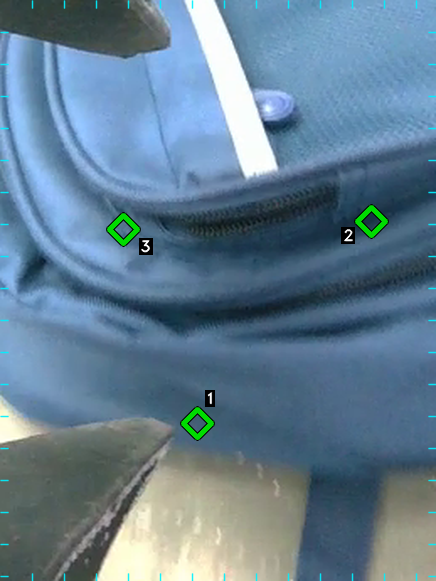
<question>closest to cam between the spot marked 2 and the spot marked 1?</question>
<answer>spot marked 2</answer>
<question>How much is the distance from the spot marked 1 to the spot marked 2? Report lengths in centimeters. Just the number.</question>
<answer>9</answer>
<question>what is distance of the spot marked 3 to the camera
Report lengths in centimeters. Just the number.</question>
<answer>20</answer>
